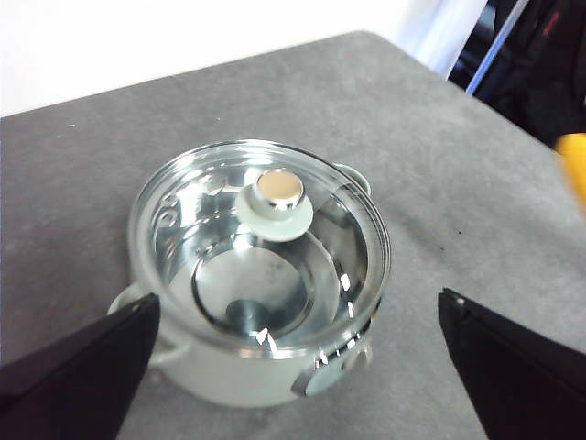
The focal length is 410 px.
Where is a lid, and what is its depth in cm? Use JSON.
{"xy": [261, 247], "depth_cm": 51.8}
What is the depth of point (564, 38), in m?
1.274
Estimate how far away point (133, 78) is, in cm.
70.9
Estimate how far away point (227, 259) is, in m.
0.495
